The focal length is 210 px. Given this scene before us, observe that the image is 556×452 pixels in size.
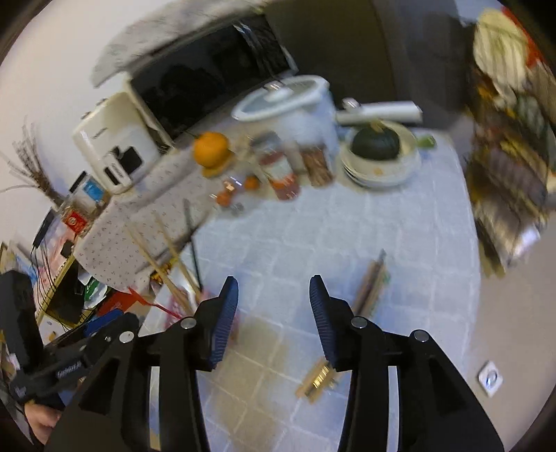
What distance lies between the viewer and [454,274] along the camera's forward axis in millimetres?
238

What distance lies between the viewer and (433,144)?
1.037 ft

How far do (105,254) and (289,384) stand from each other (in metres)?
0.746

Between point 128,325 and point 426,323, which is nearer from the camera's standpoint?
point 128,325

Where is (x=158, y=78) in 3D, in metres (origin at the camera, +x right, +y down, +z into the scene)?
(-0.301, -0.397, 0.394)

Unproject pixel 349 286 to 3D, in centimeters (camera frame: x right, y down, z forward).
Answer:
(11.6, 8.7, 30.8)

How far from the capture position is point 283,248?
400 mm

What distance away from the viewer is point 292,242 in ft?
1.311

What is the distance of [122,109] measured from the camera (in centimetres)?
44.7

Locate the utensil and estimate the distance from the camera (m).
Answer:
(368, 292), 0.288 m

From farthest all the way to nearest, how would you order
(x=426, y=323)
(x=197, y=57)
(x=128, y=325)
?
1. (x=197, y=57)
2. (x=426, y=323)
3. (x=128, y=325)

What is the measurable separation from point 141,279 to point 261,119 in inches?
28.10

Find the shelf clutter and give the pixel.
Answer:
(507, 181)

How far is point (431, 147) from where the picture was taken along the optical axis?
32.3 cm

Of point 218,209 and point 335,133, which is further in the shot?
point 218,209

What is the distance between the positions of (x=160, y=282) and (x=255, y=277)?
0.531 m

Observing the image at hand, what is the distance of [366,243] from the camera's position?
1.108 ft

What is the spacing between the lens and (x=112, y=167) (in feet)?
1.500

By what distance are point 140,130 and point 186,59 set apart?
0.266 metres
